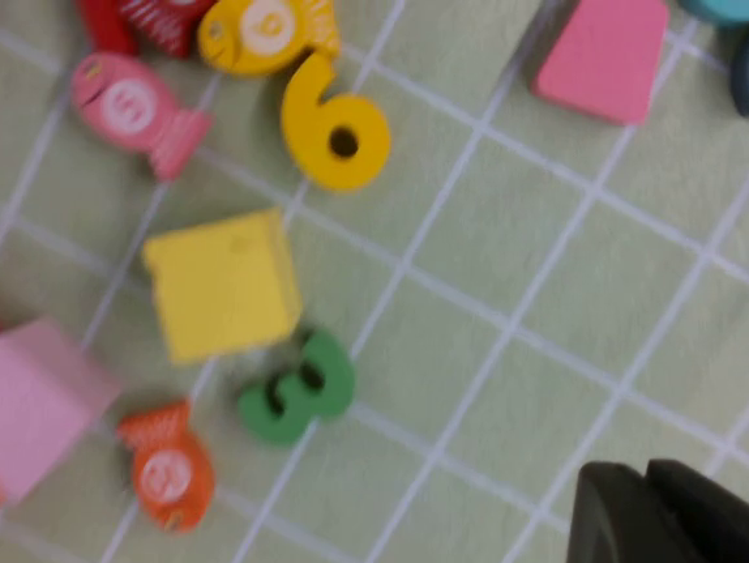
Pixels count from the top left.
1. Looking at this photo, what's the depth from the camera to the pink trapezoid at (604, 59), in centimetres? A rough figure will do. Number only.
23
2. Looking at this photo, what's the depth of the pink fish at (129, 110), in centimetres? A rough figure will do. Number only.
23
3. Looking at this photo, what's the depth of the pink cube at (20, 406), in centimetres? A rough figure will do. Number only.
23
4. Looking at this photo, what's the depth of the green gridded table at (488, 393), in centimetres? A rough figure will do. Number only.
25
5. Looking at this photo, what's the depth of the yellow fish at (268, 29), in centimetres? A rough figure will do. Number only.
23
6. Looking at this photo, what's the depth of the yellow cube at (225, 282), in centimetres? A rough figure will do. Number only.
22
